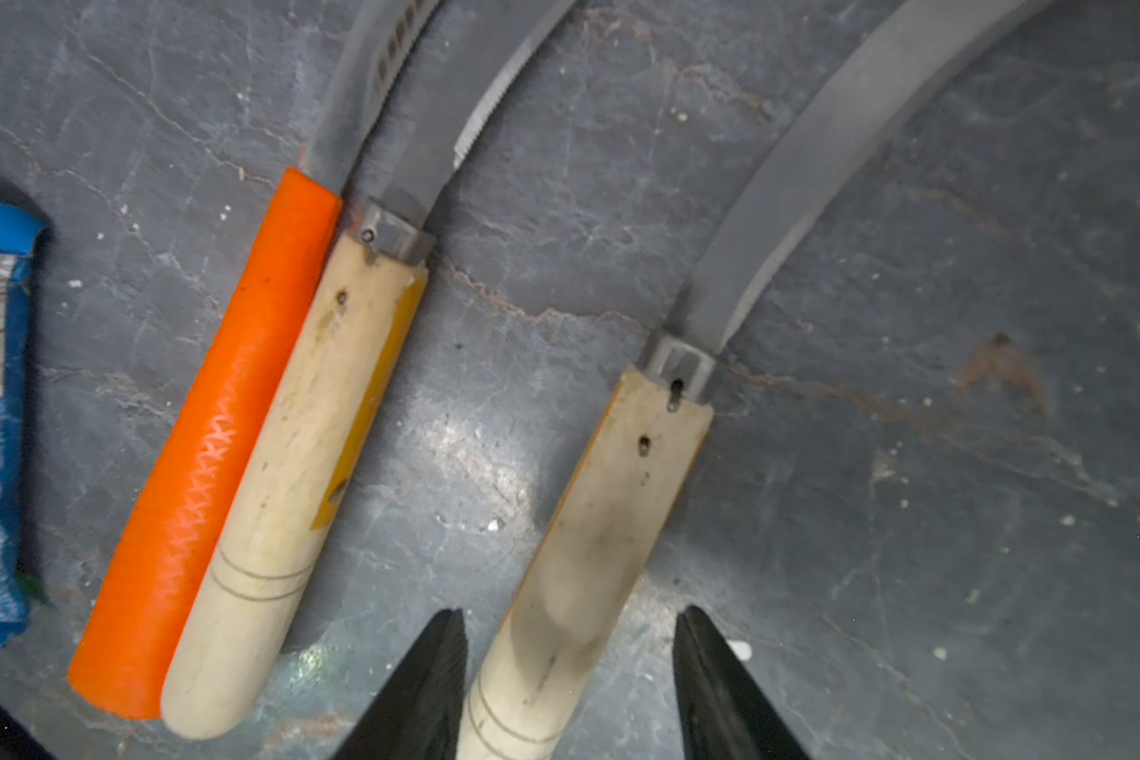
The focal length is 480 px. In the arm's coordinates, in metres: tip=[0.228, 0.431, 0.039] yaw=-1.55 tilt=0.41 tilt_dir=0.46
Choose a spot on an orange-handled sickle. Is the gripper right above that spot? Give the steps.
Orange-handled sickle: pixel (207, 453)
Where the gripper would land: (578, 619)
Offset right in the image ~ -0.095 m
Offset up in the image ~ 0.026 m
Image right, in the arm's axes = (cos(yaw), sin(yaw)) = (cos(-1.55), sin(-1.55)) = (0.021, -1.000)
Image up, in the arm's axes = (-sin(yaw), cos(yaw)) = (1.000, 0.021)
Move = offset right * image right + offset up * image up = -0.095 * (0.021, -1.000) + 0.026 * (1.000, 0.021) = (0.024, 0.096) m
New position = tip + move = (0.228, 0.431) + (0.024, 0.096) = (0.252, 0.527) m
Length of the move = sqrt(0.024**2 + 0.096**2) = 0.099 m
Lined up (within 0.02 m)? 0.099 >= 0.02, so no
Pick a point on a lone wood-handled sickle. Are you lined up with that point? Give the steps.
Lone wood-handled sickle: pixel (614, 496)
Where the gripper would land: (578, 619)
Offset right in the image ~ 0.008 m
Offset up in the image ~ 0.025 m
Image right, in the arm's axes = (cos(yaw), sin(yaw)) = (cos(-1.55), sin(-1.55)) = (0.021, -1.000)
Image up, in the arm's axes = (-sin(yaw), cos(yaw)) = (1.000, 0.021)
Move = offset right * image right + offset up * image up = 0.008 * (0.021, -1.000) + 0.025 * (1.000, 0.021) = (0.025, -0.007) m
New position = tip + move = (0.228, 0.431) + (0.025, -0.007) = (0.253, 0.424) m
Length of the move = sqrt(0.025**2 + (-0.007)**2) = 0.026 m
Lined up (within 0.02 m)? 0.026 >= 0.02, so no
